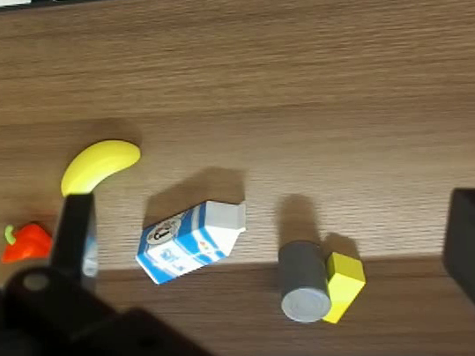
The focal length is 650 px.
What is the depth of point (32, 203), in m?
0.64
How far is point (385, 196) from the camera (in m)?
0.58
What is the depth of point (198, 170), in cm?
59.0
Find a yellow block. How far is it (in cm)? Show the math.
Position in the image: (344, 285)
Endpoints: (342, 316), (347, 256)
Span in pixels = √((347 − 342)² + (316 − 256)²) = 60 px
Physical span ≈ 5.6 cm
Depth = focal length × physical span ÷ span in pixels = 650 × 5.6 ÷ 60 = 60.7 cm
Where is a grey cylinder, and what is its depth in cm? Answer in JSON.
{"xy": [303, 280], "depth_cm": 57.4}
